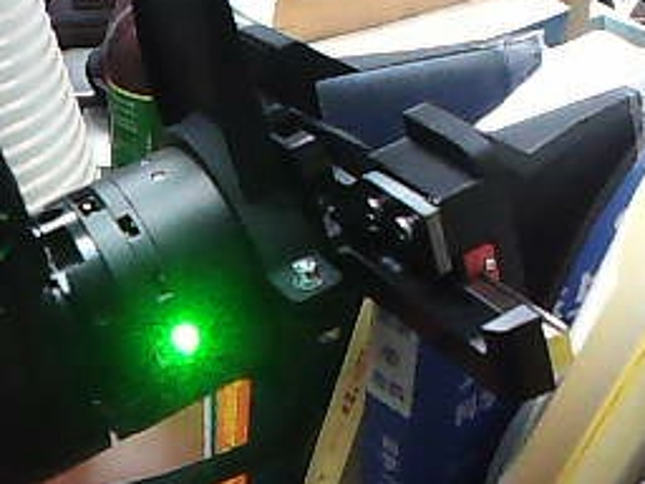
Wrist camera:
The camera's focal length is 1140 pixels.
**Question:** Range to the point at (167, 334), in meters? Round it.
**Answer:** 0.25 meters

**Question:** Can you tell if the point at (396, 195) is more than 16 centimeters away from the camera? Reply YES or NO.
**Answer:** YES

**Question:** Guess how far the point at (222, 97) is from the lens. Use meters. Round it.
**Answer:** 0.26 meters

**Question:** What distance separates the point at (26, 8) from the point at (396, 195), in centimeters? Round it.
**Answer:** 32 centimeters

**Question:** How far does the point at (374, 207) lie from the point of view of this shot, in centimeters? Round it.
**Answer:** 25 centimeters

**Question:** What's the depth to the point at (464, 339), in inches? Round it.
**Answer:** 9 inches

